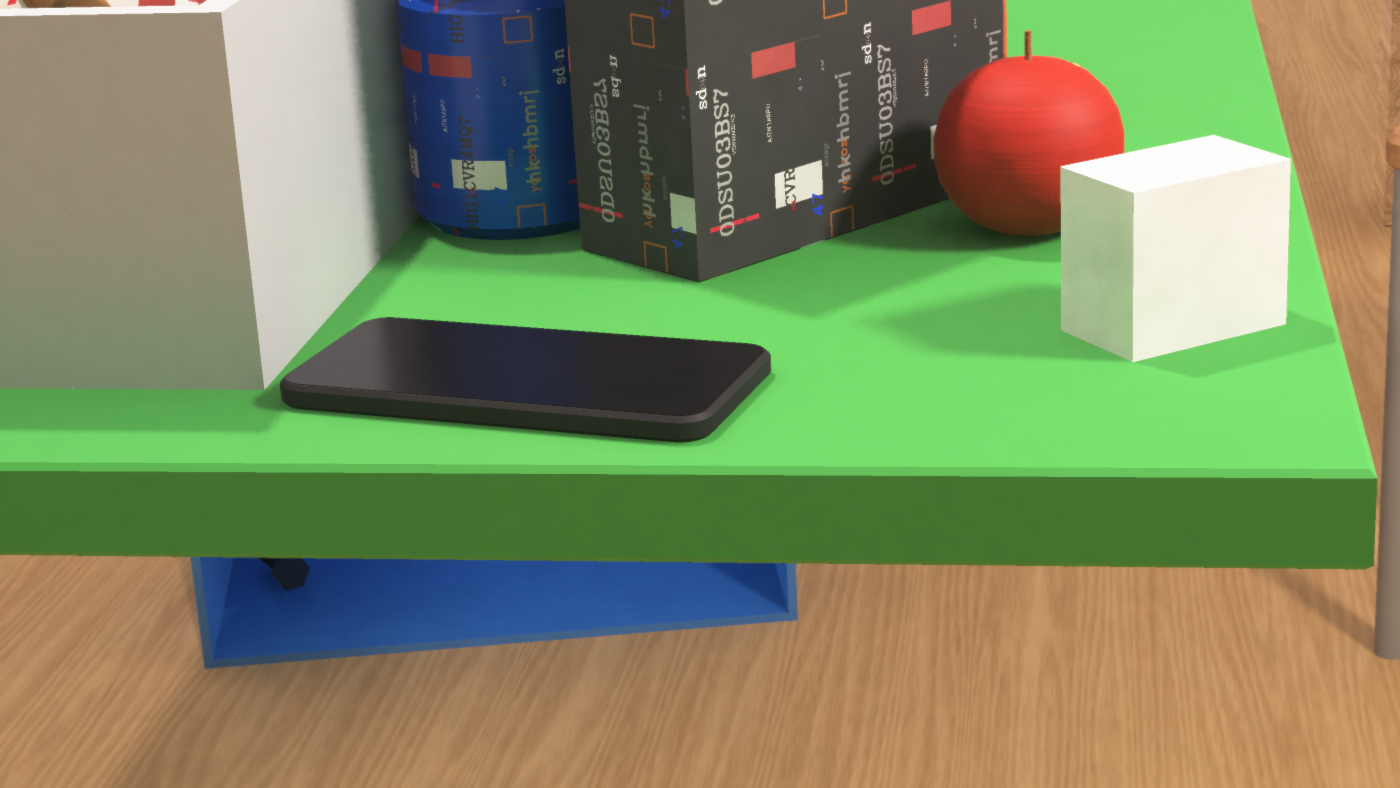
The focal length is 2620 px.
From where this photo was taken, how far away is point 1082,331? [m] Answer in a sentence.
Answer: That's 0.83 m.
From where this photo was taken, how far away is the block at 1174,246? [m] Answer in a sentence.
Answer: That's 0.80 m.
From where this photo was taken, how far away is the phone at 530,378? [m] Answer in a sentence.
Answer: That's 0.80 m.
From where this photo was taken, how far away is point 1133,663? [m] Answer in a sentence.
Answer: That's 2.27 m.
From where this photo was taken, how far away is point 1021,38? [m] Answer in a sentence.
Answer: That's 1.23 m.
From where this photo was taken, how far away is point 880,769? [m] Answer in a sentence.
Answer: That's 2.11 m.
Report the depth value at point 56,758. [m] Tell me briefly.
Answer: Approximately 2.20 m.
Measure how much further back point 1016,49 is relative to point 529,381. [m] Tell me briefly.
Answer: By about 0.42 m.
